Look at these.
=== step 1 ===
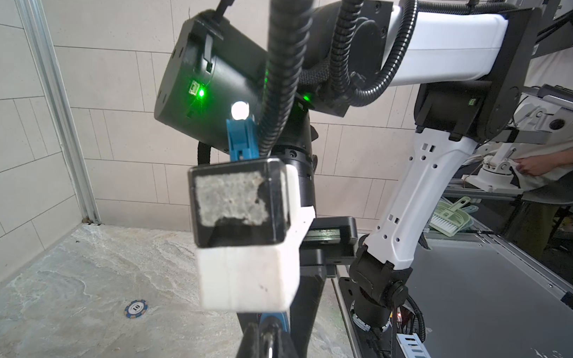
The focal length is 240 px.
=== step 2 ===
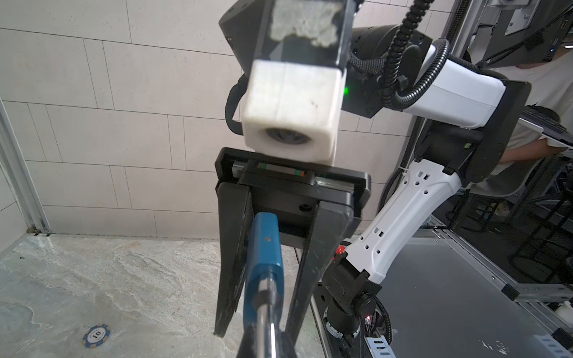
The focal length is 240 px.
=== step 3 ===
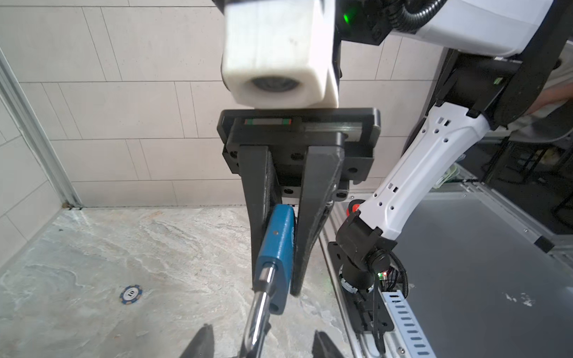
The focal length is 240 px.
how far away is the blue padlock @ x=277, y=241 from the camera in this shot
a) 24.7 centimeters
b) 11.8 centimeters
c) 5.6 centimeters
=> b)
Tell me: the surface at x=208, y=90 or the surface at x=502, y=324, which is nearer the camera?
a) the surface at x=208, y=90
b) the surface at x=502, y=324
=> b)
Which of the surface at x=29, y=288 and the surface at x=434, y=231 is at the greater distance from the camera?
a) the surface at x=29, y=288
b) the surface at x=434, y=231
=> b)
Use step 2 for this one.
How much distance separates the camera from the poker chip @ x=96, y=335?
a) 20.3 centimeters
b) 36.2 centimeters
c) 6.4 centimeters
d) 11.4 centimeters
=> b)
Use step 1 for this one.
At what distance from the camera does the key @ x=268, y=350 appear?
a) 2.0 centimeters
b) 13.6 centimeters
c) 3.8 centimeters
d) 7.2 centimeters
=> d)
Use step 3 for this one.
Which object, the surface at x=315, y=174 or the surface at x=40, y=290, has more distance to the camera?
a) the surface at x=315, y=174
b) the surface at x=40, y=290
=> b)
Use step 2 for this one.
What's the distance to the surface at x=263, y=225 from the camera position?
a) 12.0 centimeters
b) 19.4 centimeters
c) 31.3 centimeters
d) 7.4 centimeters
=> a)
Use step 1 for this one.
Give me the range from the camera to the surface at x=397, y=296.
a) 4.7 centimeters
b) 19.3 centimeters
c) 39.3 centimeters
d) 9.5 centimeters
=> c)
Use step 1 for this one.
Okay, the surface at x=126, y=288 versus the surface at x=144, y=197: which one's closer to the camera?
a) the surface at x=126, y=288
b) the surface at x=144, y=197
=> a)
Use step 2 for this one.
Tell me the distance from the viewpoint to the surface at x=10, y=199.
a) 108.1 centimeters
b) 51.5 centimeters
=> b)
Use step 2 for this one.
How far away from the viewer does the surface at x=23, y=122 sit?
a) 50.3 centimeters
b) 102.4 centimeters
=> a)
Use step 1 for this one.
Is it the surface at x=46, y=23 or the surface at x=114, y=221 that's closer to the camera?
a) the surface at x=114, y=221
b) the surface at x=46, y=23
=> b)
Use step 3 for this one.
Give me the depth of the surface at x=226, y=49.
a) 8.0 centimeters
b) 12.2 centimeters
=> a)
